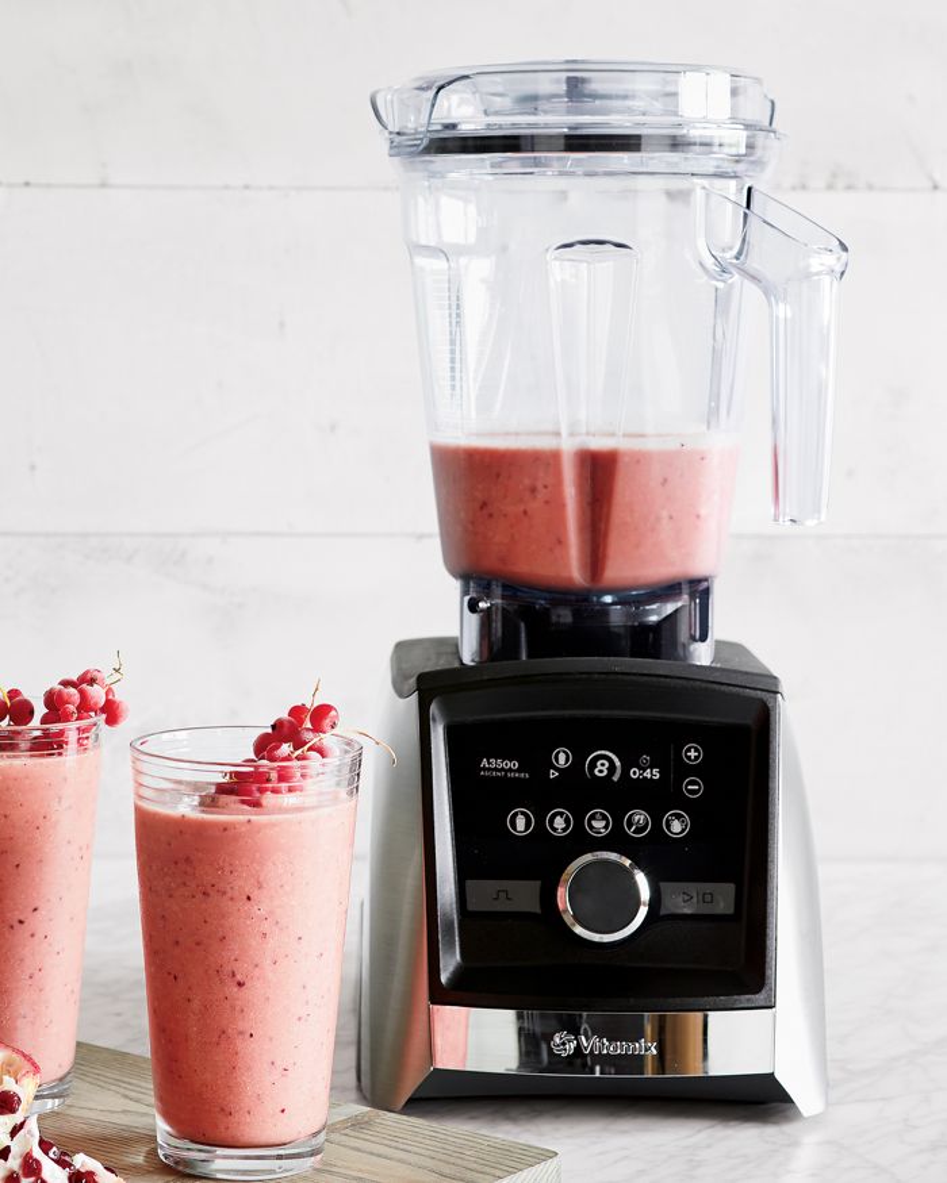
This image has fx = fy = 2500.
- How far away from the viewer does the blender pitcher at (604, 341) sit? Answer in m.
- 1.092m
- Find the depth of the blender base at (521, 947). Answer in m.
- 1.020m
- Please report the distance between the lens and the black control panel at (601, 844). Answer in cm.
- 102.2cm
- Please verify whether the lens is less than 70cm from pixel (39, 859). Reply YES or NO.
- NO
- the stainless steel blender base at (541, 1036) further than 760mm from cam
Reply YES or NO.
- YES
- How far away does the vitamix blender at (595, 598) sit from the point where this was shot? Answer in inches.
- 42.2in
